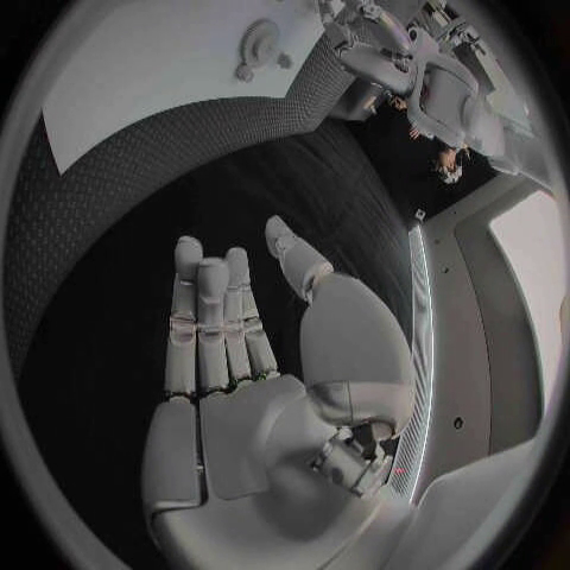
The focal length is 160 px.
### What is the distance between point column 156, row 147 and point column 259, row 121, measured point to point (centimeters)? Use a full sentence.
The 3D distance between point column 156, row 147 and point column 259, row 121 comes to 24 cm.

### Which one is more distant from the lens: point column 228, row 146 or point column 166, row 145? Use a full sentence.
Of point column 228, row 146 and point column 166, row 145, the camera is farther from point column 228, row 146.

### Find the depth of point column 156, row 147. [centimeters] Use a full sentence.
From the lens, point column 156, row 147 is about 15 cm away.

